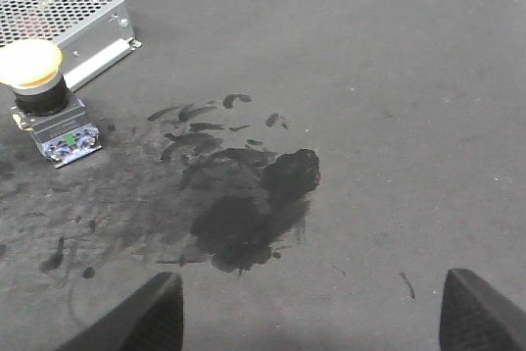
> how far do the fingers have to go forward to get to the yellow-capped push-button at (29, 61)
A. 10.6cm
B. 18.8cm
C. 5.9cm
B. 18.8cm
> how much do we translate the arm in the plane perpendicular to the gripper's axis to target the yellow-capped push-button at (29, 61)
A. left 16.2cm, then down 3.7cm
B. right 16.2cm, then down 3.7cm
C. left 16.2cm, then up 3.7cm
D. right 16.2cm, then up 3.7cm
C. left 16.2cm, then up 3.7cm
